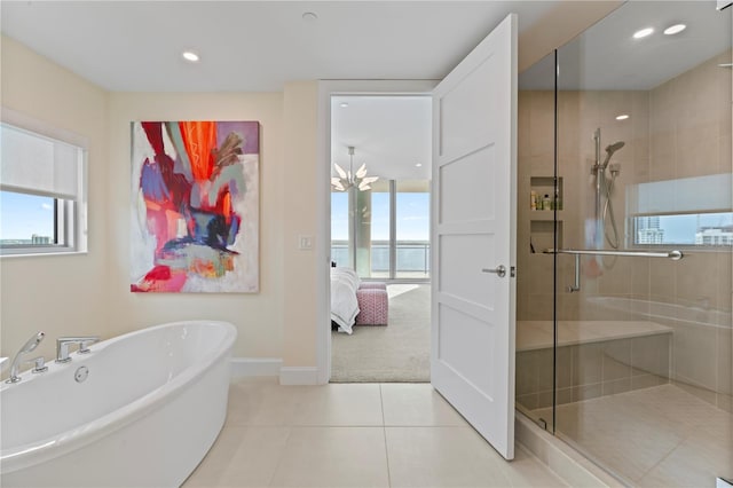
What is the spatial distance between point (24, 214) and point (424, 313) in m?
4.48

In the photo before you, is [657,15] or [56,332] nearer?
[657,15]

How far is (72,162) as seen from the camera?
2.49 meters

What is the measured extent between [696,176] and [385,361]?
2.54 meters

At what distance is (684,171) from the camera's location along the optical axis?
173 cm

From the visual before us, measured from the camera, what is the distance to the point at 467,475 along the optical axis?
5.16 feet

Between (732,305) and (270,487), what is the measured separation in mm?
2449

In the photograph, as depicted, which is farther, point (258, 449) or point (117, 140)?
point (117, 140)

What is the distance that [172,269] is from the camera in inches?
107

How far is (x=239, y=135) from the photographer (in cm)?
270

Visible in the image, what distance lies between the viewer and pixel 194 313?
2.79 metres

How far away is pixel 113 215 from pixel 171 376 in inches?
60.2

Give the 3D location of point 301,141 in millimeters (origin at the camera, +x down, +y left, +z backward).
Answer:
(-830, 524, -2559)

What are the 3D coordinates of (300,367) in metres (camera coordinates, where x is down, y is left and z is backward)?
(0.99, 0.53, -2.55)

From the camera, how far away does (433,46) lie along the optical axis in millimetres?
2074

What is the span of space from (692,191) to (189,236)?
3.43 m

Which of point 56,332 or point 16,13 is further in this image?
point 56,332

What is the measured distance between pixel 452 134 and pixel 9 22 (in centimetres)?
276

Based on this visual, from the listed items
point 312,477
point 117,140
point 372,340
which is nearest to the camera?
point 312,477

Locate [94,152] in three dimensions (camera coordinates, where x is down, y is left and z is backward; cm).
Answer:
(-76, 226, -262)

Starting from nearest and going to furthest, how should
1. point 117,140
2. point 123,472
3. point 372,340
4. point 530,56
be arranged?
point 123,472 < point 530,56 < point 117,140 < point 372,340

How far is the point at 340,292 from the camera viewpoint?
397 centimetres

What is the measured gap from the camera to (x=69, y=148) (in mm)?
2449
